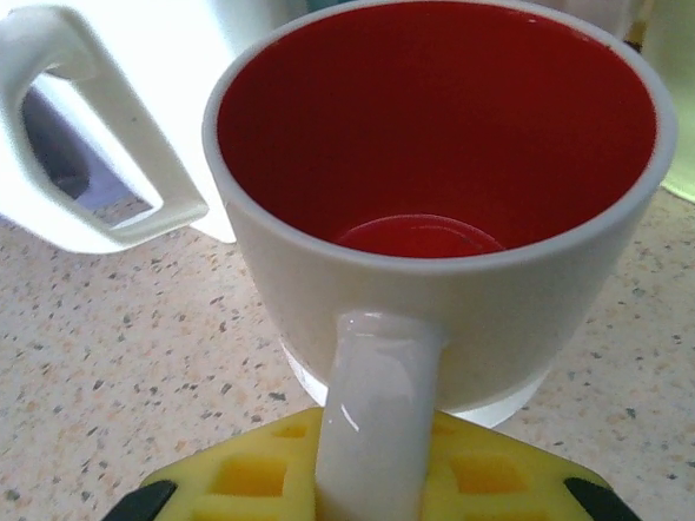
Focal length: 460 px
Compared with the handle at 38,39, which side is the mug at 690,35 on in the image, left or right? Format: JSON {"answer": "right"}
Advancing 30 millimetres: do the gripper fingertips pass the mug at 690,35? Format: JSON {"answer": false}
